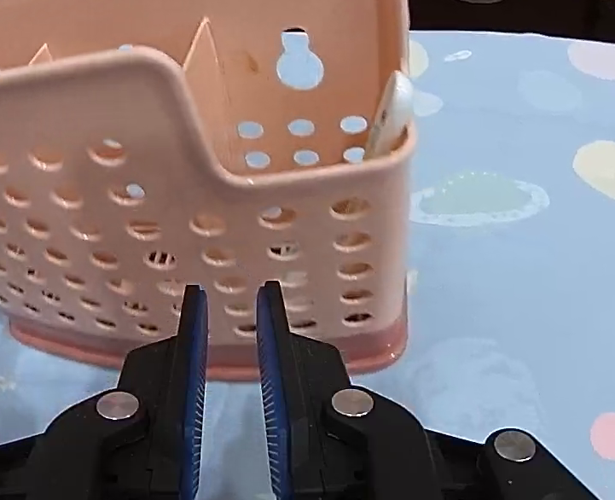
(1) Give the depth of point (114, 100) relative to the camera.
a. 213 millimeters
b. 105 millimeters
Solution: b
(2) Give the depth of point (280, 121) relative to the camera.
a. 272 millimeters
b. 176 millimeters
Solution: b
(3) Give the depth of point (431, 470) relative to the camera.
a. 39 millimeters
b. 67 millimeters
Solution: b
(4) Give the depth of point (490, 232) relative to the camera.
a. 113 millimeters
b. 239 millimeters
Solution: b
